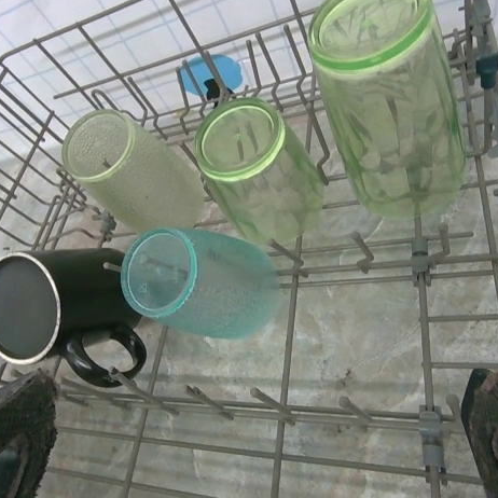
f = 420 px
What side-to-side motion aligns the claw with the black mug seen at (49, 303) in cm? Return JSON. Positive means left.
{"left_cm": 14.2}
